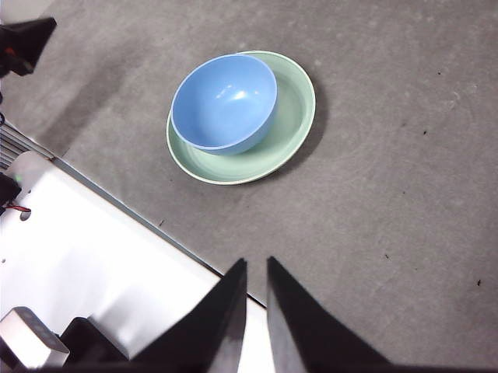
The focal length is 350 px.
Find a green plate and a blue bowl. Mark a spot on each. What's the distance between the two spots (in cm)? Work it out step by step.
Green plate: pixel (226, 170), depth: about 43.9 cm
Blue bowl: pixel (226, 100), depth: about 46.9 cm
Difference in the image plane: about 9.5 cm
Depth difference = 46.9 - 43.9 = 3.0 cm
Distance = sqrt(difference in the image plane^2 + depth difference^2) = sqrt(9.5^2 + 3.0^2) = 10.0 cm
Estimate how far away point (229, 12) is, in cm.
55.9
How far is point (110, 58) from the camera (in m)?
0.596
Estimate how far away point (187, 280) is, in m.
0.399
